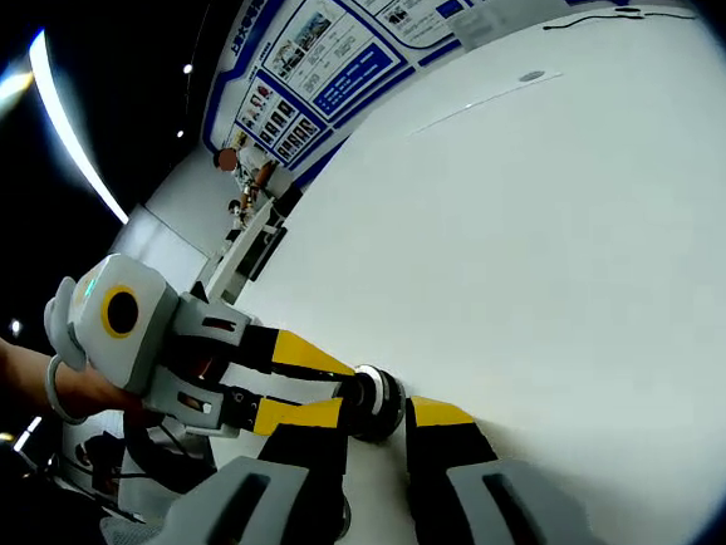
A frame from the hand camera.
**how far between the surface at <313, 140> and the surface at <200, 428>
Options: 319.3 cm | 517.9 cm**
319.3 cm

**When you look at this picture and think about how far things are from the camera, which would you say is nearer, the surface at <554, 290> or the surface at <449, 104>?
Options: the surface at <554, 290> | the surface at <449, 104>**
the surface at <554, 290>

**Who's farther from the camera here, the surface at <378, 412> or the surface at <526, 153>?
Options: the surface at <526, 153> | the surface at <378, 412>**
the surface at <526, 153>

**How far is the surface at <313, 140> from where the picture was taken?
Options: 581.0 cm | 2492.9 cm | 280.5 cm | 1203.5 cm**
280.5 cm

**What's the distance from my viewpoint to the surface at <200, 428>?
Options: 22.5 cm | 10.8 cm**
10.8 cm

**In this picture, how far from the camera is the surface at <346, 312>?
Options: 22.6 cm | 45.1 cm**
22.6 cm

